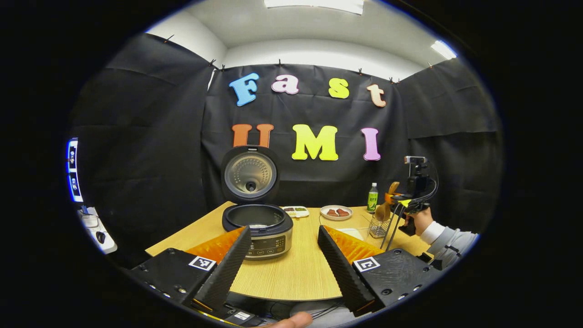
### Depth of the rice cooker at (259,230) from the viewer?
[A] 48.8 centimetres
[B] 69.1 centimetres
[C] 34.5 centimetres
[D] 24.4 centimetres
C

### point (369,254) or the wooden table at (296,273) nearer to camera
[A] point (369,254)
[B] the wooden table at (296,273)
A

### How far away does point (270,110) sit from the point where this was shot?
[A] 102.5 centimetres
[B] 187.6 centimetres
A

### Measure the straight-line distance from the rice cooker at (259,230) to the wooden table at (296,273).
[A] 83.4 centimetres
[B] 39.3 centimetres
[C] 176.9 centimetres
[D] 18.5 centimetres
D

